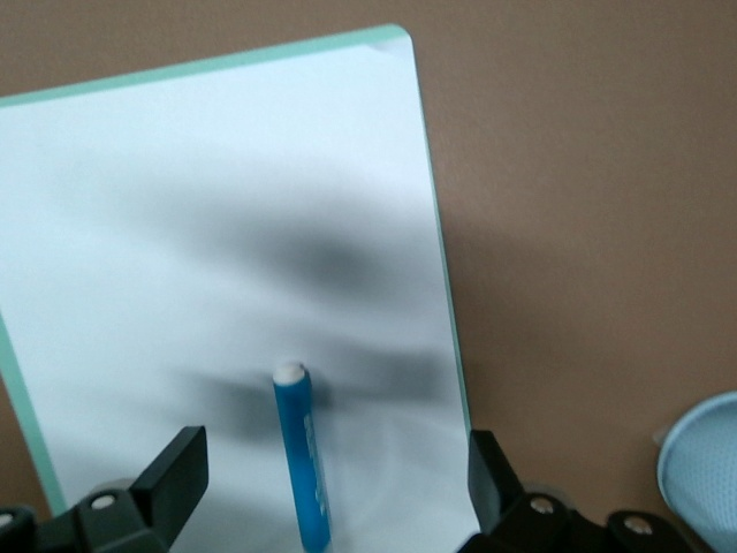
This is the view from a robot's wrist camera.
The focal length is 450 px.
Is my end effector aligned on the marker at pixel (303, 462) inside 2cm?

no

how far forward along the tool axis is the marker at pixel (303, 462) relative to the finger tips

4.9cm

